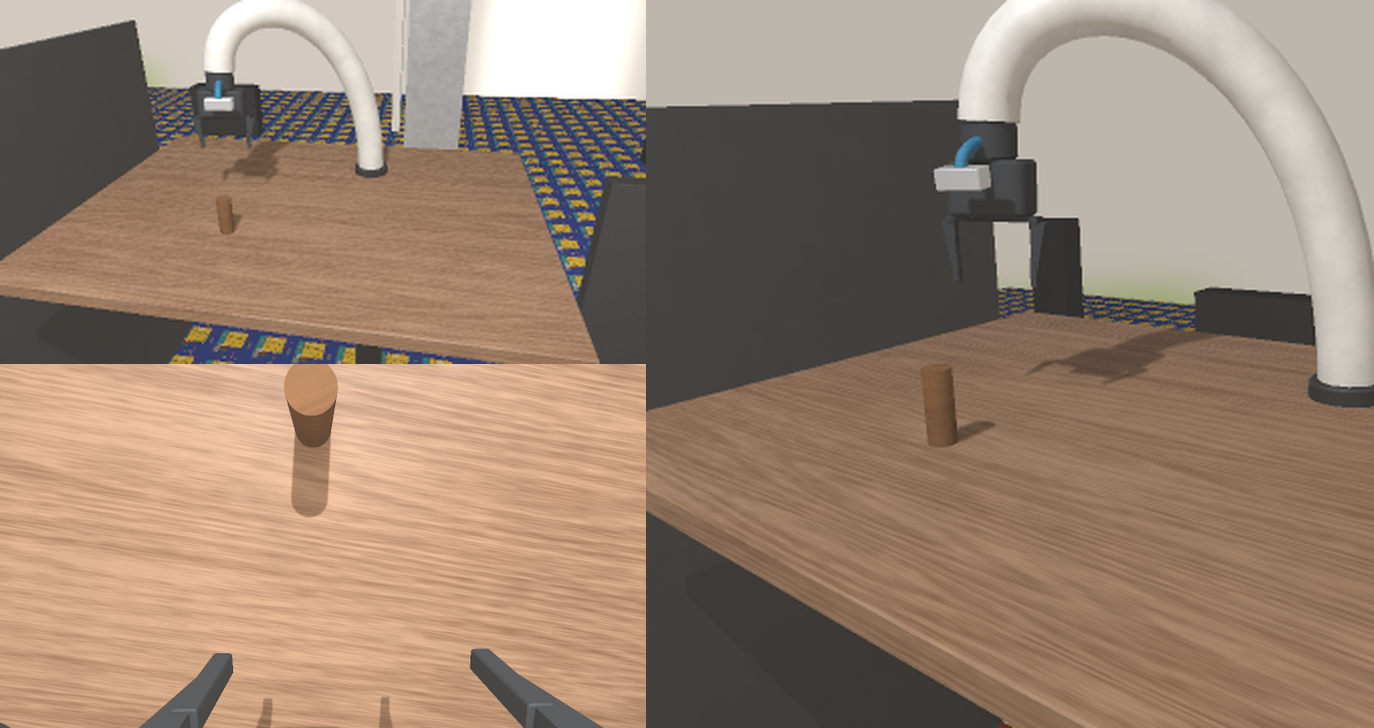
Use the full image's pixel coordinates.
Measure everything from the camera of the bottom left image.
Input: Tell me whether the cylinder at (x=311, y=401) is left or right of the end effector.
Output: Left
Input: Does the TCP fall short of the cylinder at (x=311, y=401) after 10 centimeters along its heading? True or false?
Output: False
